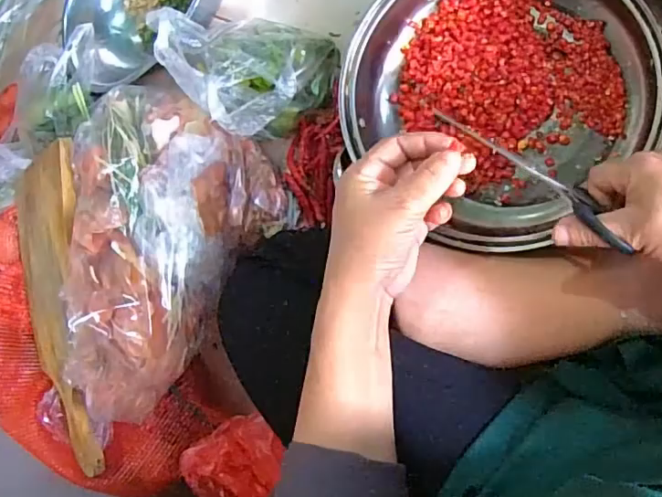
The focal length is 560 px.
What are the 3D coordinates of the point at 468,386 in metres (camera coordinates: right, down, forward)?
(0.105, 0.106, 0.412)

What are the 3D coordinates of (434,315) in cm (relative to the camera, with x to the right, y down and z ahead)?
(7.8, 5.0, 41.4)

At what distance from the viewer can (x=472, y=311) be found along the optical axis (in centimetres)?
41.1

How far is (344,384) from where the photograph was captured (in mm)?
351

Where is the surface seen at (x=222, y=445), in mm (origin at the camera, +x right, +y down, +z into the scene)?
(-125, 205, 578)

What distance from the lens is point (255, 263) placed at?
0.532 meters

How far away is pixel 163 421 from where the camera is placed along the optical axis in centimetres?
58.3

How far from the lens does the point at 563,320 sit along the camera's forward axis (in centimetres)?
40.4

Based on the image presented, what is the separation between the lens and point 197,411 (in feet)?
1.937

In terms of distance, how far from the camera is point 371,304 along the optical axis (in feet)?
1.165

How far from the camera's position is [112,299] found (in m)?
0.457

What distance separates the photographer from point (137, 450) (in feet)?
1.875
